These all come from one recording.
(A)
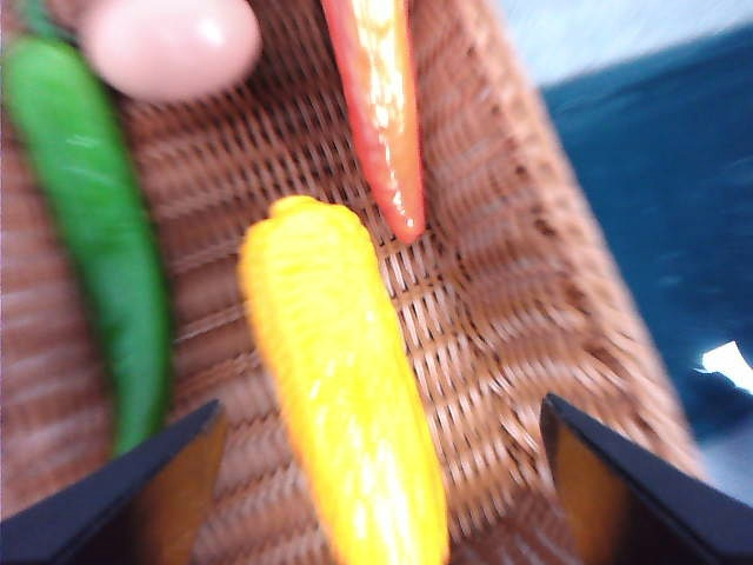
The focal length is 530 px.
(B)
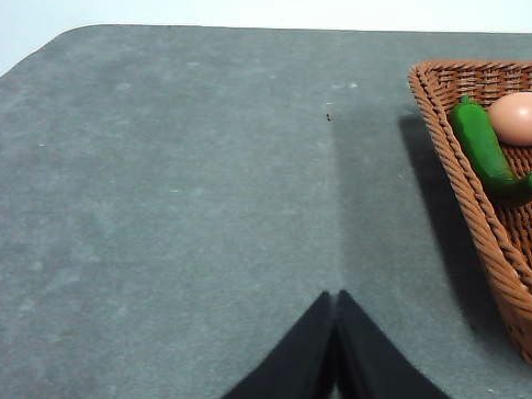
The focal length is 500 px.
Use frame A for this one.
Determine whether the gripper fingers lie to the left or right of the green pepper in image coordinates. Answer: right
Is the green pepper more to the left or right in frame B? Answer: right
